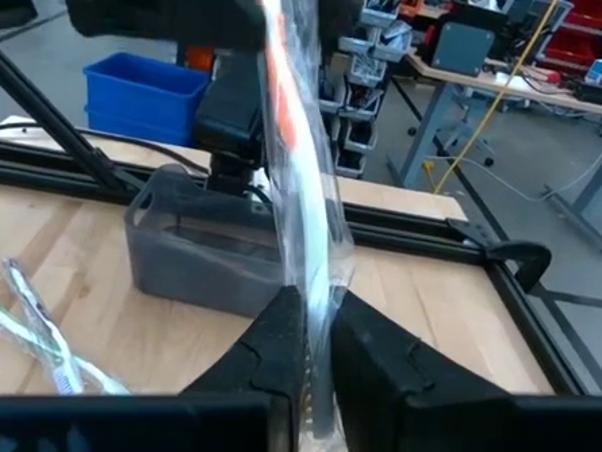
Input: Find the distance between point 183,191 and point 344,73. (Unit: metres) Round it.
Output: Approximately 1.73 metres.
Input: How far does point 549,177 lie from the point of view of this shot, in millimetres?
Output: Approximately 3488 millimetres.
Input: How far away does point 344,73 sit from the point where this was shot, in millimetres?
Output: Approximately 2069 millimetres.
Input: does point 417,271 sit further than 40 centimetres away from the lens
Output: Yes.
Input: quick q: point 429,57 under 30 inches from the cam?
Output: No.
